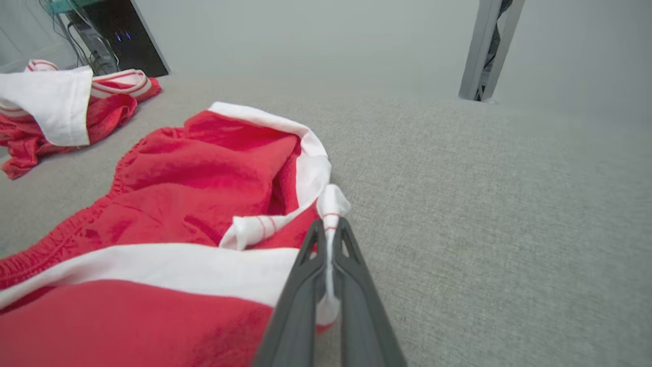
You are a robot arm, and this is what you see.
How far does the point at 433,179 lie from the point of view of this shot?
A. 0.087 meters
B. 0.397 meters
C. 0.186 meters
C
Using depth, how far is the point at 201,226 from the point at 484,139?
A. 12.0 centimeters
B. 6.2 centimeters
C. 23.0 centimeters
C
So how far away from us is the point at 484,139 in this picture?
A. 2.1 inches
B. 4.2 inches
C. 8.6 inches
C
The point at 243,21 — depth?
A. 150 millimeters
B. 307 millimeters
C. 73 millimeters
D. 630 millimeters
D
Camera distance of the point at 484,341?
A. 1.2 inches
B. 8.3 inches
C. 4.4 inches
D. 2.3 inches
C
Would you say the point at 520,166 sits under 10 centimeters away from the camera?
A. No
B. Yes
A
